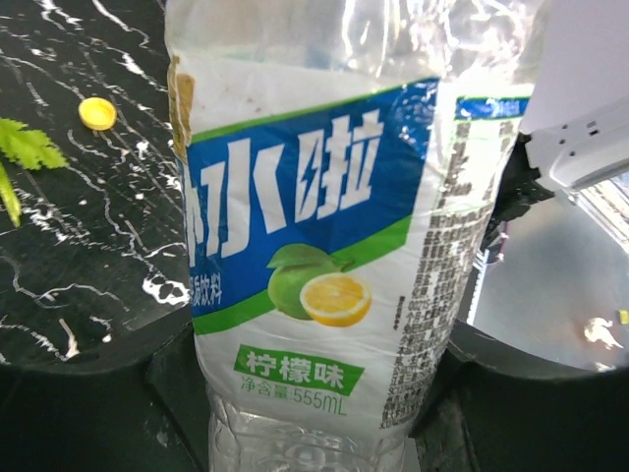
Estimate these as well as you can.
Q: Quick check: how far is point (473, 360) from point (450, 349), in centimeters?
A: 0.9 centimeters
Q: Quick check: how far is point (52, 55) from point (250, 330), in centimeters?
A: 44.4 centimeters
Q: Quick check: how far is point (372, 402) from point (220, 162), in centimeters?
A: 5.3 centimeters
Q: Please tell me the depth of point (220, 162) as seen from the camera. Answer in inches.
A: 2.4 inches
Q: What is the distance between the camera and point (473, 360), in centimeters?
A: 7.5 centimeters
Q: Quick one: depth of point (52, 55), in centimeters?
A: 37.9 centimeters
